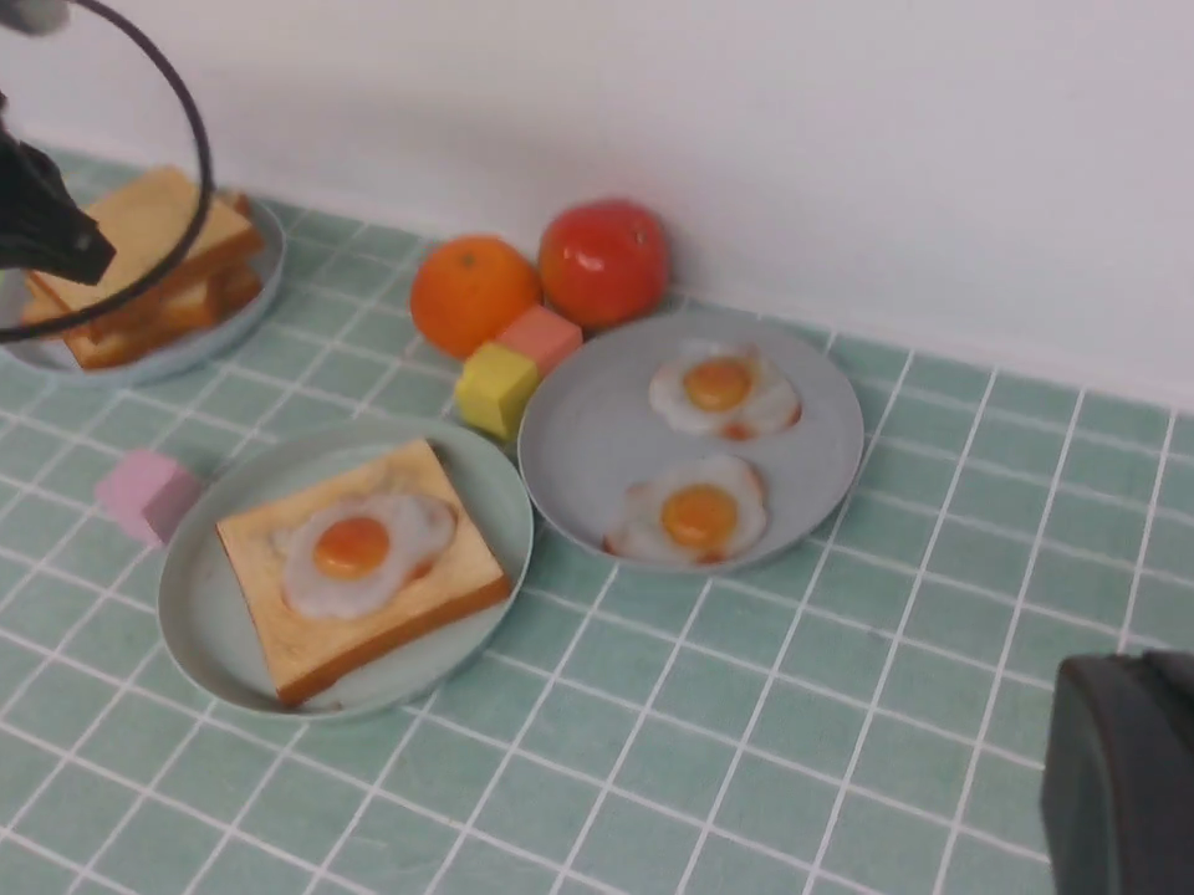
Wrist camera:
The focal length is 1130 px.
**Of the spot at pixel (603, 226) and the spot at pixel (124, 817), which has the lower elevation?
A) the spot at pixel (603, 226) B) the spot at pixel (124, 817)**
B)

